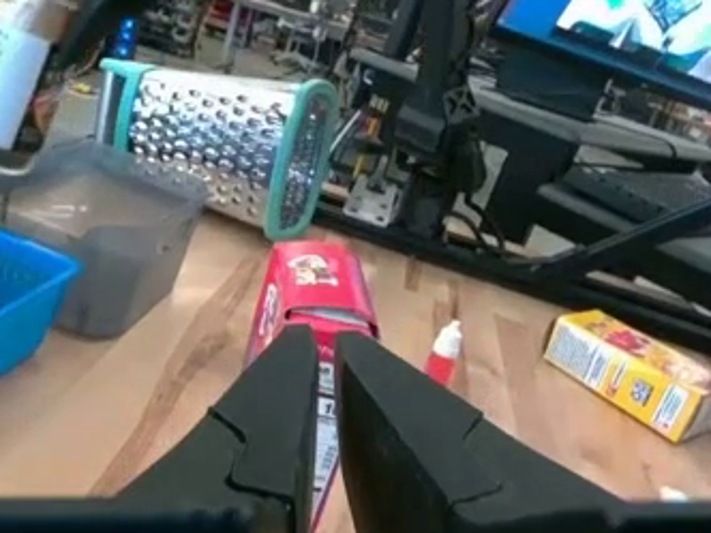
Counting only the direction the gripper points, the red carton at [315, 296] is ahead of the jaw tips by 17 cm.
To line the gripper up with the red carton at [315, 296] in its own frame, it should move 1 cm right and 7 cm down.
